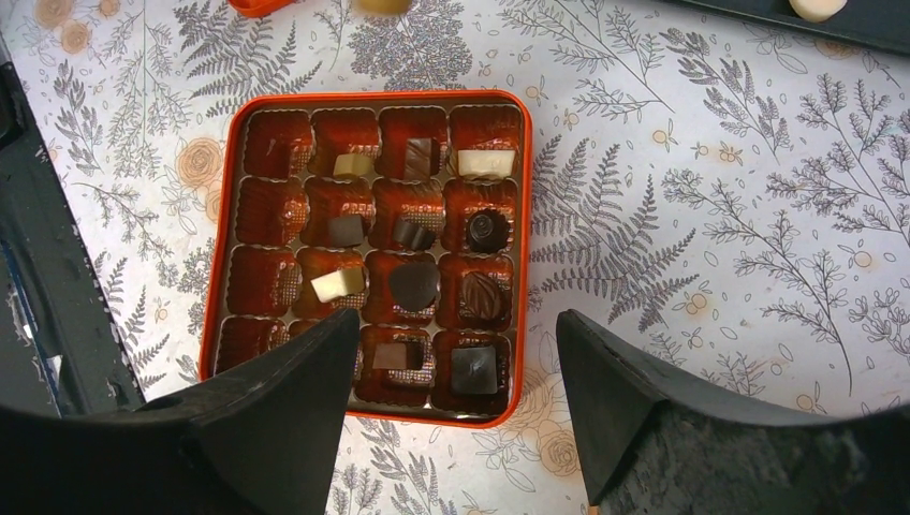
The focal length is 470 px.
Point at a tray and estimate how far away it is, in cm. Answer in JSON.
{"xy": [295, 131], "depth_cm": 30.8}
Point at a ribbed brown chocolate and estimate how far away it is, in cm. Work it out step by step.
Location: (482, 294)
Edge pixels: (475, 272), (491, 320)
Apparent size = sqrt((491 - 475)^2 + (320 - 272)^2) = 51 px
Real size ≈ 3.1 cm
Depth = focal length * real size / apparent size = 470 * 3.1 / 51 = 28.6 cm
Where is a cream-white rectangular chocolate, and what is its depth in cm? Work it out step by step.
Location: (339, 283)
Edge pixels: (315, 291), (363, 276)
Apparent size = sqrt((363 - 315)^2 + (291 - 276)^2) = 50 px
Real size ≈ 3.1 cm
Depth = focal length * real size / apparent size = 470 * 3.1 / 50 = 29.1 cm
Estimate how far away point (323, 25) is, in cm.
35.2
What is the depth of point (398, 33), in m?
0.34
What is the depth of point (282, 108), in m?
0.29
